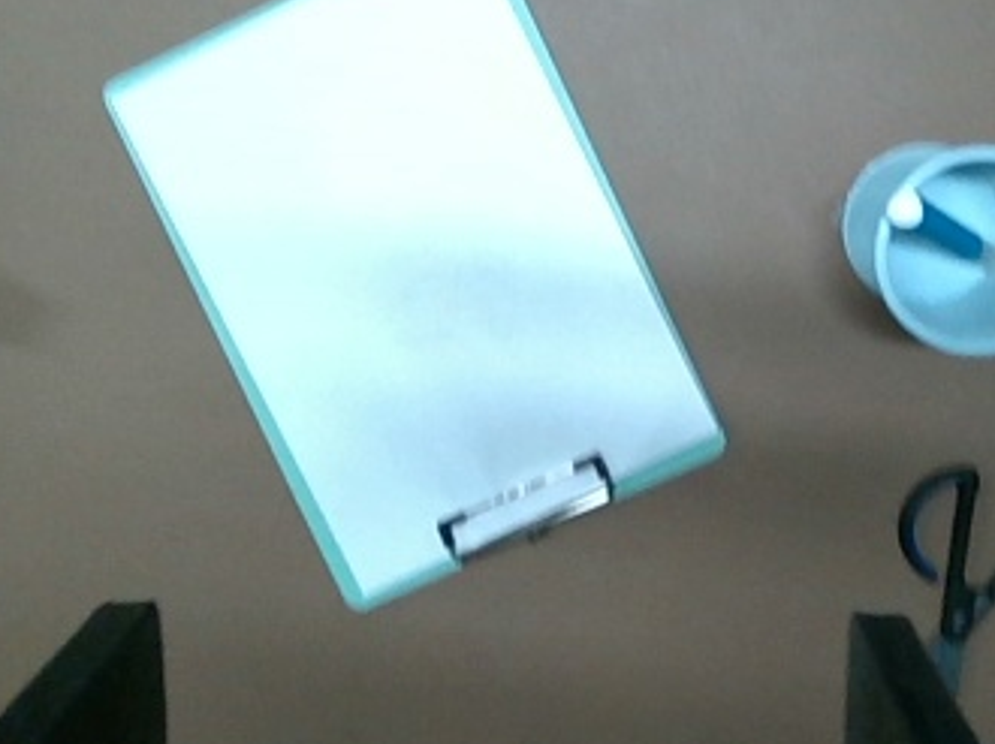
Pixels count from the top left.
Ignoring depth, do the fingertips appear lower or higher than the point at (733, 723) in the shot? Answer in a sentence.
The fingertips are higher in the shot.
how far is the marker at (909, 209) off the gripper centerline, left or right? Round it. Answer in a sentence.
The sideways correction needed to align the end effector with the marker at (909, 209) is 6 inches to the right.
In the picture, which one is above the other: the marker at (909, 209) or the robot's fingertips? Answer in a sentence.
In the picture, the marker at (909, 209) is above the robot's fingertips.
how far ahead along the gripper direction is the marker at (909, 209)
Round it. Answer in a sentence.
The along-axis distance from the fingertips to the marker at (909, 209) works out to 13 inches.
